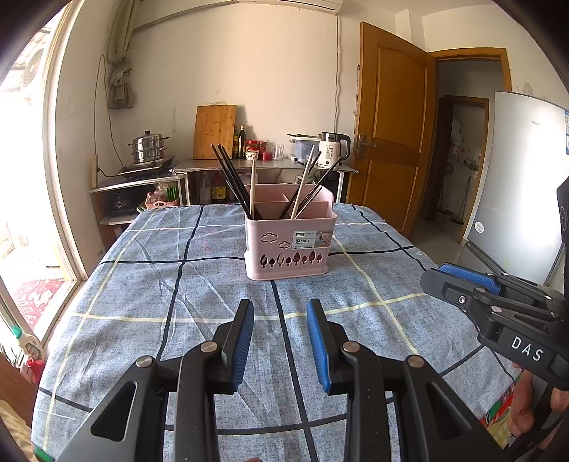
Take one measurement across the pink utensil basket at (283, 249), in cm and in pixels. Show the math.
True size ≈ 14.2 cm
Edges: (245, 231), (332, 233)
Size in the image = √((332 − 245)² + (233 − 231)²) = 87 px
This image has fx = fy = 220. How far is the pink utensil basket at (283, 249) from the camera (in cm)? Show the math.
Depth = focal length × true size / size in the image = 220 × 14.2 / 87 = 35.9 cm
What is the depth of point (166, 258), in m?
0.397
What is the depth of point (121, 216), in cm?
124.6
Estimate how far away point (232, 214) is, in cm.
60.0
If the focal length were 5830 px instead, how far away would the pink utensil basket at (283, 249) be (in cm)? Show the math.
Depth = focal length × true size / size in the image = 5830 × 14.2 / 87 = 951.6 cm
